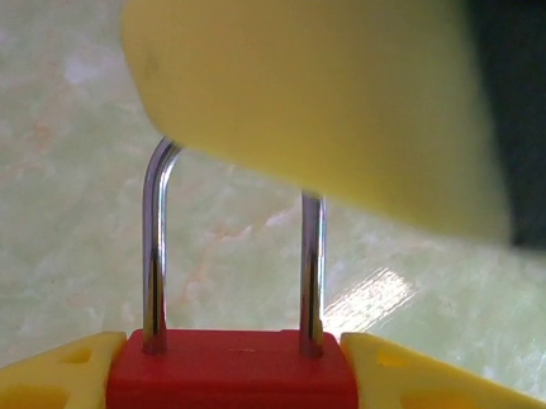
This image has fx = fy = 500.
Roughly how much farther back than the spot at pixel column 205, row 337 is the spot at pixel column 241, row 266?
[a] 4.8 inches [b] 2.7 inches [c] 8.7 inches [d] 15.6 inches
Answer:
[c]
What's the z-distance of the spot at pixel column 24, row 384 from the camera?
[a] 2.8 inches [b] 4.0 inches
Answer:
[a]
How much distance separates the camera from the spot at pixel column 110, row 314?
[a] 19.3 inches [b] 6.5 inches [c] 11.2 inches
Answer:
[c]
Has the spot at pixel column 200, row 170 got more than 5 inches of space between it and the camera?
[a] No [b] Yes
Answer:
[b]
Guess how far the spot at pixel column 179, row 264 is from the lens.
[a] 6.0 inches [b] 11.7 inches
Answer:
[b]
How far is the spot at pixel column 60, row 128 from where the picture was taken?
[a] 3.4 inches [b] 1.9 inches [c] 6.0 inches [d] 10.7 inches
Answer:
[d]
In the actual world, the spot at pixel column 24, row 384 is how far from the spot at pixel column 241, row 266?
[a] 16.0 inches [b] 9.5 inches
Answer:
[b]
